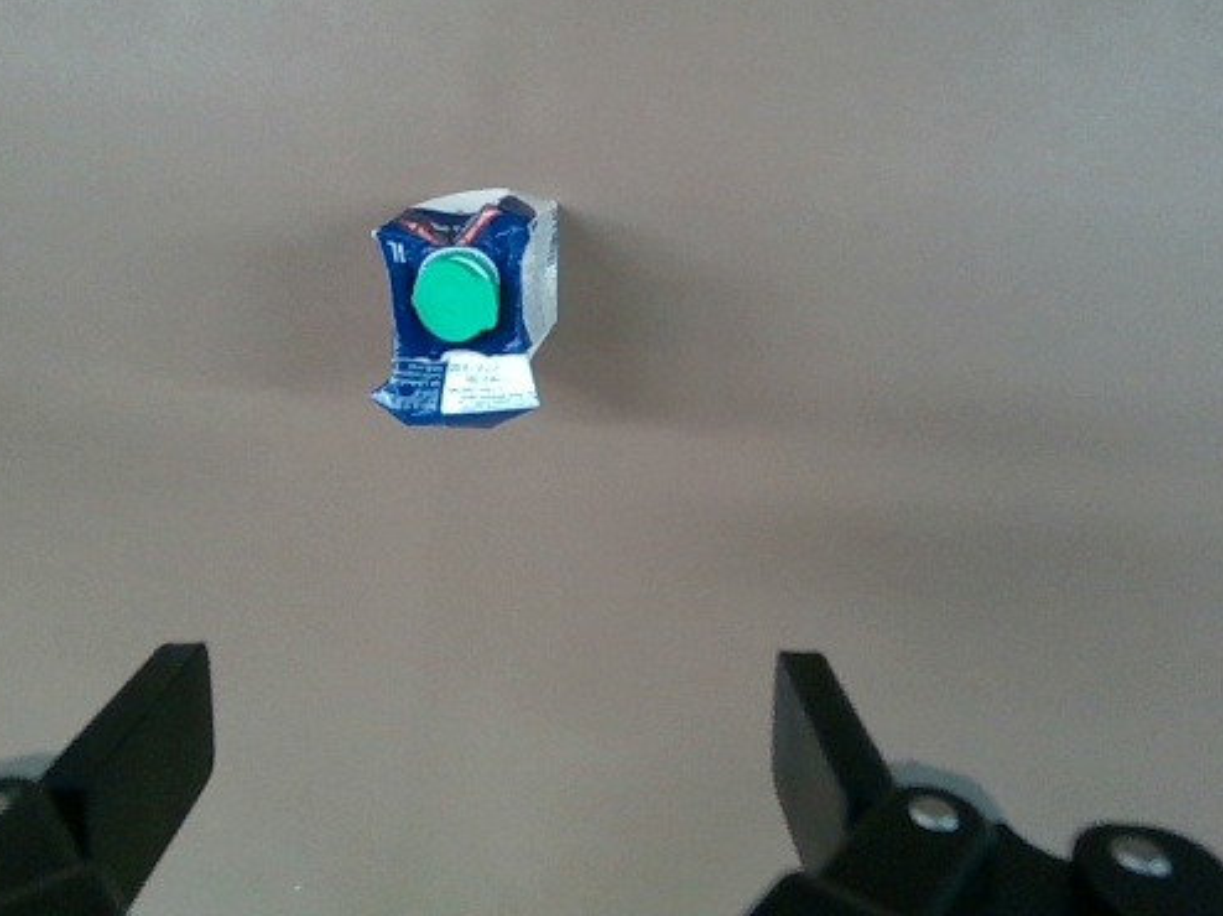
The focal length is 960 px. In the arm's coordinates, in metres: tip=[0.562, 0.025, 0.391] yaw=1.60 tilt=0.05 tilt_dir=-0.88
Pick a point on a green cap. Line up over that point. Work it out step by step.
Green cap: pixel (456, 278)
Spot straight below the gripper: (569, 327)
Error right in the image ≈ -0.034 m
Error up in the image ≈ 0.049 m
Image right, in the arm's axes = (cos(yaw), sin(yaw)) = (cos(1.60), sin(1.60)) = (-0.029, 1.000)
Image up, in the arm's axes = (-sin(yaw), cos(yaw)) = (-1.000, -0.029)
Move = error right × image right + error up × image up = -0.034 × (-0.029, 1.000) + 0.049 × (-1.000, -0.029) = (-0.048, -0.035) m
New position = tip + move = (0.562, 0.025) + (-0.048, -0.035) = (0.514, -0.010) m
Distance to move = √((-0.048)² + (-0.035)²) = 0.059 m
Lined up before moving (within 0.02 m)? 0.059 ≥ 0.02, so no
